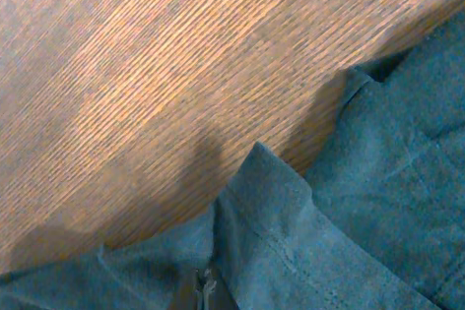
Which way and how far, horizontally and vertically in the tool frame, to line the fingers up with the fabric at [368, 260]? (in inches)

2.8 inches right and 0.9 inches down

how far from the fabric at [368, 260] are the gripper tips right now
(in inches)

3.2 inches

